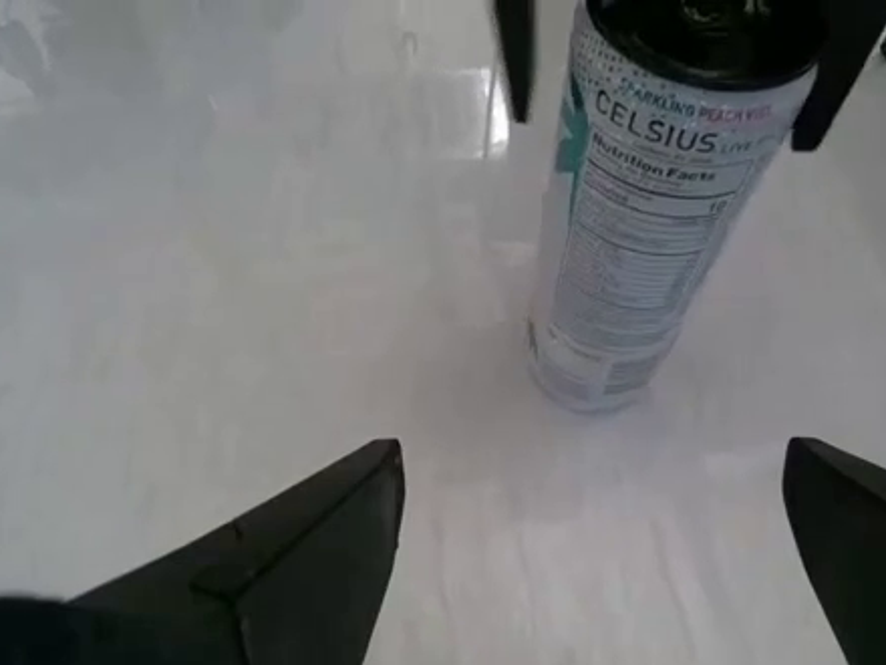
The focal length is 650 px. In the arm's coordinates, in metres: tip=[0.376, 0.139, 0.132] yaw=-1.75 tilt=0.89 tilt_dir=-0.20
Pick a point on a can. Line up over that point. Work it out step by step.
Can: at (683, 107)
Where the gripper would land: (554, 613)
Error right in the picture: about 0.019 m
Error up in the picture: about 0.077 m
Picture right, in the arm's axes = (cos(yaw), sin(yaw)) = (cos(-1.75), sin(-1.75)) = (-0.178, -0.984)
Picture up, in the arm's axes = (-sin(yaw), cos(yaw)) = (0.984, -0.178)
Move = error right * picture right + error up * picture up = 0.019 * (-0.178, -0.984) + 0.077 * (0.984, -0.178) = (0.072, -0.032) m
Target = tip + move = (0.376, 0.139) + (0.072, -0.032) = (0.448, 0.107) m
Length of the move = sqrt(0.072^2 + (-0.032)^2) = 0.079 m
Lined up already (within 0.02 m)? 0.079 >= 0.02, so no
